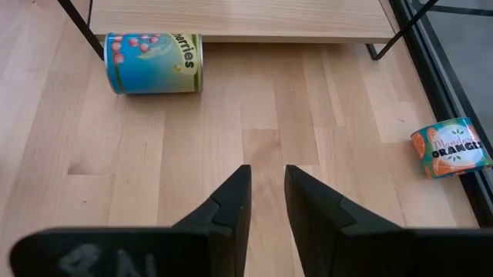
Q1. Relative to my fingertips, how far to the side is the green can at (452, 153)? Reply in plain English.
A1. From here, 220 millimetres right.

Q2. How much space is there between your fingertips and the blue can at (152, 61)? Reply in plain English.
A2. Something like 213 millimetres.

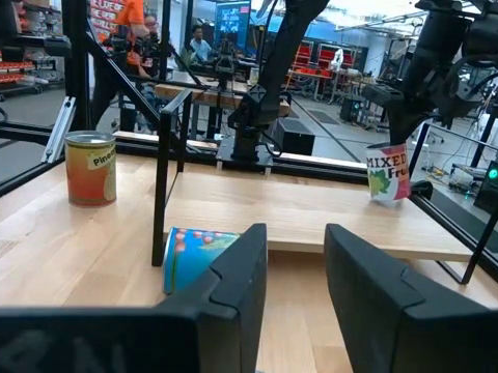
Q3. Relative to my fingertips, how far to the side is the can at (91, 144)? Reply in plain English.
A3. From here, 253 millimetres left.

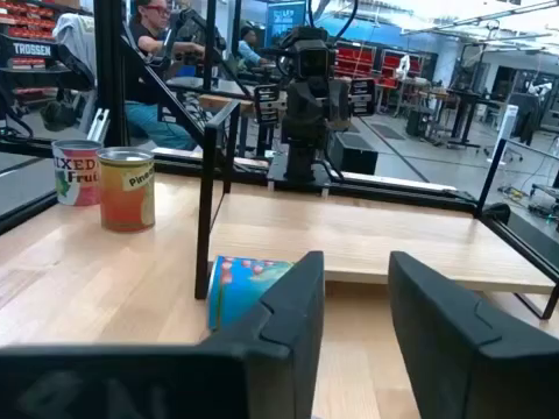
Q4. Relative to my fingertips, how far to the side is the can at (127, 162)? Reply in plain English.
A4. From here, 253 millimetres left.

